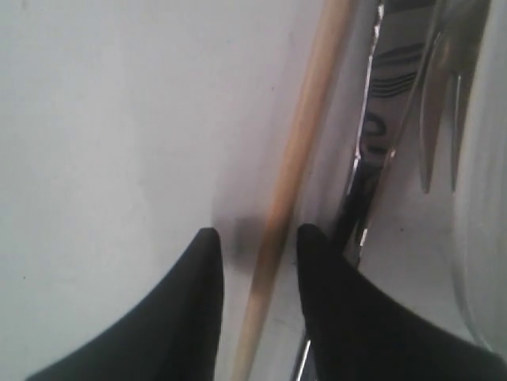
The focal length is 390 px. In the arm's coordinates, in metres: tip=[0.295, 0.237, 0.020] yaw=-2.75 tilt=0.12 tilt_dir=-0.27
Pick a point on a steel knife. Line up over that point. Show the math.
Steel knife: at (372, 135)
Spot straight below the gripper: (259, 268)
Error right in the image ≈ 0.032 m
Error up in the image ≈ 0.045 m
Image right, in the arm's axes = (cos(yaw), sin(yaw)) = (cos(-2.75), sin(-2.75)) = (-0.924, -0.382)
Image up, in the arm's axes = (-sin(yaw), cos(yaw)) = (0.382, -0.924)
Move = error right × image right + error up × image up = 0.032 × (-0.924, -0.382) + 0.045 × (0.382, -0.924) = (-0.012, -0.054) m
Target = tip + move = (0.295, 0.237) + (-0.012, -0.054) = (0.283, 0.183) m
Distance to move = √((-0.012)² + (-0.054)²) = 0.055 m
Lined up already (within 0.02 m)? 0.055 ≥ 0.02, so no
